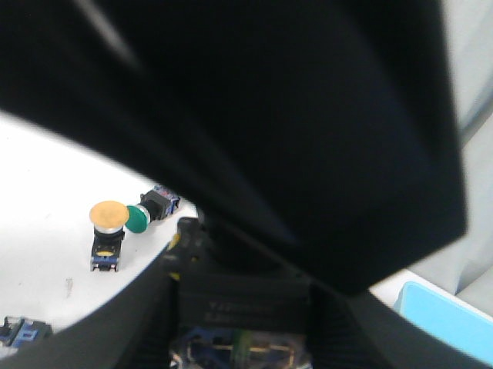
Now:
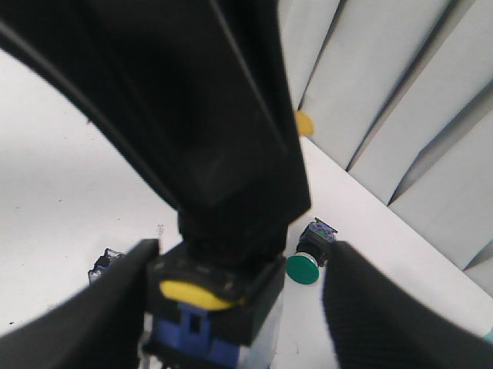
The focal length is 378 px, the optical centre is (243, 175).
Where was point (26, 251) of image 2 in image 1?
out of view
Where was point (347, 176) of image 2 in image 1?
hidden
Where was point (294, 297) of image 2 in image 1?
hidden
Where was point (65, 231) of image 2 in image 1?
out of view
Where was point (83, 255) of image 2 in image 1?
out of view
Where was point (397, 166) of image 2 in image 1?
hidden
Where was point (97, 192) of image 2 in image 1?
out of view
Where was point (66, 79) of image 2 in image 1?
moved
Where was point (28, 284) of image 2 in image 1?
out of view
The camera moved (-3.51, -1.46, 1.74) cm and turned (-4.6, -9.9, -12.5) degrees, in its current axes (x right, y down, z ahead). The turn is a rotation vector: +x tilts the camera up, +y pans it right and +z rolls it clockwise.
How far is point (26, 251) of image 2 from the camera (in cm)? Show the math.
In image 1: out of view, so can't triangulate
Depth ≈ 36.3 cm
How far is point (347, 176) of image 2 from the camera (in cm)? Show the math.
In image 1: hidden, so can't triangulate
Depth ≈ 58.7 cm
